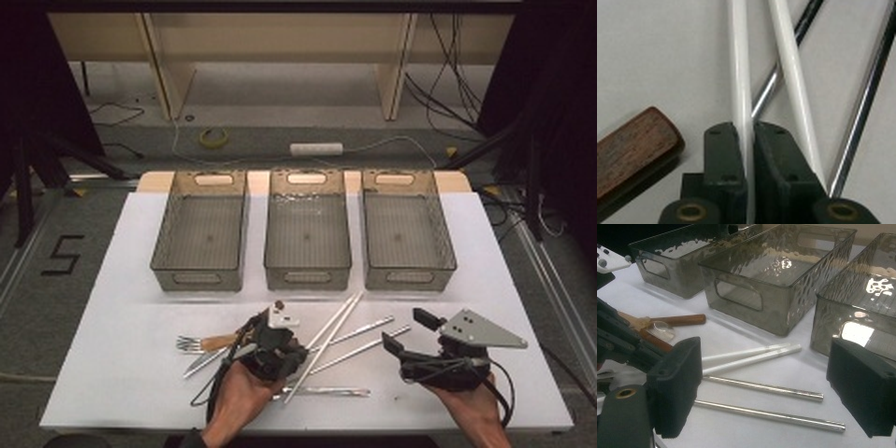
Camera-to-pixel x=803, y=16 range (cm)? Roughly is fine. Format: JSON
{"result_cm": 15}
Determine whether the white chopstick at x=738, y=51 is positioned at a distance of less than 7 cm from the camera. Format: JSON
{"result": false}
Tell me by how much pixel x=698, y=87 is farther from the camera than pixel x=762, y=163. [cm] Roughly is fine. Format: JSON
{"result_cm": 4}
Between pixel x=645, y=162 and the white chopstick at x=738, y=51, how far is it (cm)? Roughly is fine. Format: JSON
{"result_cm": 6}
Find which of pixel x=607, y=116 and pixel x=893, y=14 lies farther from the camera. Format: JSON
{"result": "pixel x=893, y=14"}
